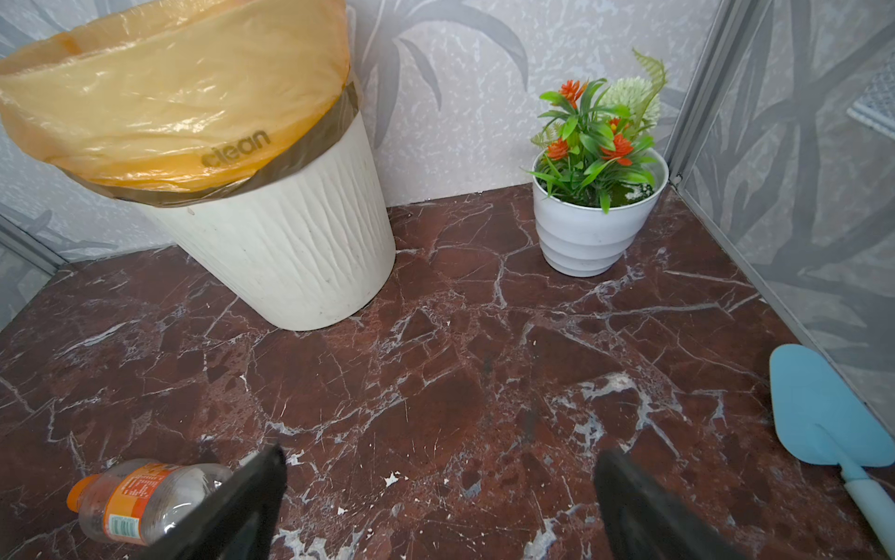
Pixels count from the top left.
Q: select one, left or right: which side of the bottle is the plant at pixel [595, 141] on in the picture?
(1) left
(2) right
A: 2
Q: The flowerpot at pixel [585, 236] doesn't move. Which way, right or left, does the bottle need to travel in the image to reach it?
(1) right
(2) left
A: 1
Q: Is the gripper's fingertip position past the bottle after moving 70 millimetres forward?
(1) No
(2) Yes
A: 1
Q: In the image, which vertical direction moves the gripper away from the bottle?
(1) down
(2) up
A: 2
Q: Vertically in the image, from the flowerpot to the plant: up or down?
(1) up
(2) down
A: 1
